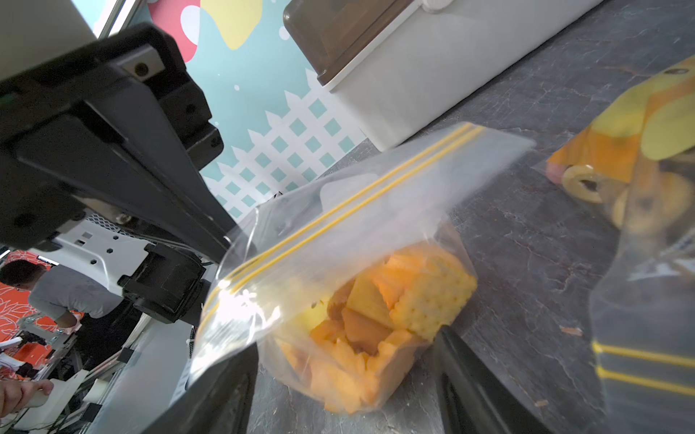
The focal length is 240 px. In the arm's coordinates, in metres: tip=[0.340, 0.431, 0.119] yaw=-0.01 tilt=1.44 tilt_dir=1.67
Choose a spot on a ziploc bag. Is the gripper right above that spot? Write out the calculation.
Ziploc bag: at (592, 174)
Going straight down, the gripper lands at: (451, 423)
Error right in the image ~ 0.134 m
Error up in the image ~ 0.084 m
Image right, in the arm's axes = (cos(yaw), sin(yaw)) = (cos(-0.01), sin(-0.01)) = (1.000, -0.010)
Image up, in the arm's axes = (-sin(yaw), cos(yaw)) = (0.010, 1.000)
Move = error right * image right + error up * image up = 0.134 * (1.000, -0.010) + 0.084 * (0.010, 1.000) = (0.135, 0.083) m
Goal = tip + move = (0.340, 0.431) + (0.135, 0.083) = (0.475, 0.514) m
Length of the move = sqrt(0.135**2 + 0.083**2) = 0.158 m
Lined up (within 0.02 m)? 0.158 >= 0.02, so no
